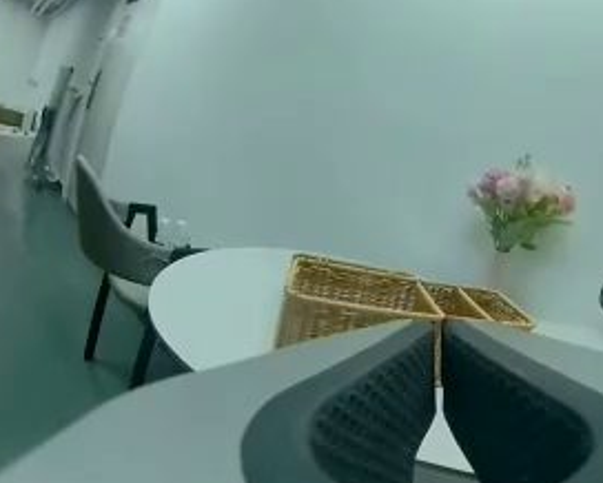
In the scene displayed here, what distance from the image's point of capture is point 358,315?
0.37 meters

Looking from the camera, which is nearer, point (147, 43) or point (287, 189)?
point (287, 189)

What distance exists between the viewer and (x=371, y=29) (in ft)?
3.08

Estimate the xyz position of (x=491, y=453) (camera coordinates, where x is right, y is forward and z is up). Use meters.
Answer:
(0.047, 0.082, -0.064)

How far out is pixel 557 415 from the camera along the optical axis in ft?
0.18

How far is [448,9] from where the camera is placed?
0.76 m

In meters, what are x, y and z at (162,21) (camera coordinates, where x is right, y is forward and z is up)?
(-1.021, 2.019, 1.356)

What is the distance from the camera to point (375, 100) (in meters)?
0.93

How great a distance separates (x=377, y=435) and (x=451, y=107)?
2.860 ft

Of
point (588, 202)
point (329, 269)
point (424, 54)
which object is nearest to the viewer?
point (329, 269)

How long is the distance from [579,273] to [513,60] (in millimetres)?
572

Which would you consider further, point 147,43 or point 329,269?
point 147,43

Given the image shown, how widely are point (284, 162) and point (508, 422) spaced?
3.799 feet

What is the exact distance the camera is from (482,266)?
2.443 ft

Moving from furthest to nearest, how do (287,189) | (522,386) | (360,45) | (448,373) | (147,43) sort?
(147,43), (287,189), (360,45), (448,373), (522,386)

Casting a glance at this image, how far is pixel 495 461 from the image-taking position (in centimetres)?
8.0

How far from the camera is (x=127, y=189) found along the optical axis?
209.0cm

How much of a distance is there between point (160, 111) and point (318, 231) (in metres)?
1.32

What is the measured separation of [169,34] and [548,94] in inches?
84.46

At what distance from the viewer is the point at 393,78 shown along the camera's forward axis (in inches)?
34.98

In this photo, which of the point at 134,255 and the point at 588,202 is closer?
the point at 588,202

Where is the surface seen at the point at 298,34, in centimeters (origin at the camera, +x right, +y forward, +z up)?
(-6.0, 116.0, 76.9)

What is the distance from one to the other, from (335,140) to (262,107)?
402mm
